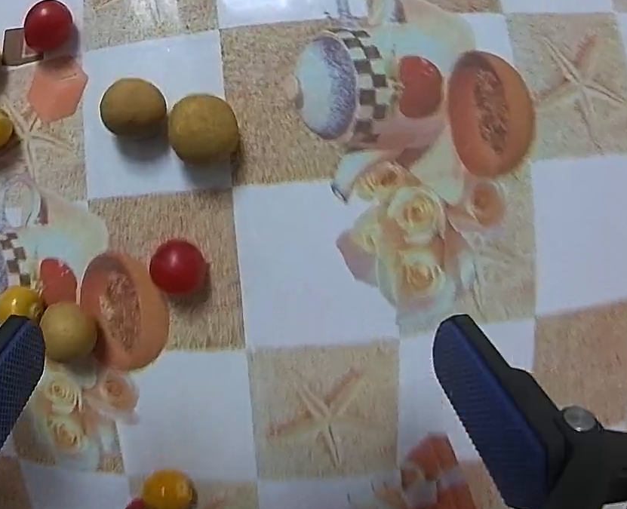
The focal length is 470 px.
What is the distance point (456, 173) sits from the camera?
183 mm

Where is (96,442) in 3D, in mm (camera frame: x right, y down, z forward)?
(-99, 94, 193)

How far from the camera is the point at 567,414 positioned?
74 millimetres

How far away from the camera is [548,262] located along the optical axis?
18.7 cm

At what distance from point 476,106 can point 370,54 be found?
0.163 feet

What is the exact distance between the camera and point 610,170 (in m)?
0.18

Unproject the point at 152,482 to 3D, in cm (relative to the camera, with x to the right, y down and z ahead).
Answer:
(-6.6, 10.4, 18.1)

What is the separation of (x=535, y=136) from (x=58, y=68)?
0.701 feet

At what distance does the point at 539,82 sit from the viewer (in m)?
0.18

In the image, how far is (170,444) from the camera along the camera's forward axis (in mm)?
193

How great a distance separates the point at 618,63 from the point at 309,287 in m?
0.18

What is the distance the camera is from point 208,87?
0.18 meters

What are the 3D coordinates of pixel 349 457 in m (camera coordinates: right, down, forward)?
(0.019, 0.091, 0.195)

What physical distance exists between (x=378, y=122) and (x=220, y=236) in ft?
0.26

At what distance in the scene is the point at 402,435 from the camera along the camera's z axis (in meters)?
0.20

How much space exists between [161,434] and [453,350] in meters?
0.15

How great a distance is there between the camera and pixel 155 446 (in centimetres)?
19.3

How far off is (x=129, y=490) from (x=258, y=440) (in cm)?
7.3
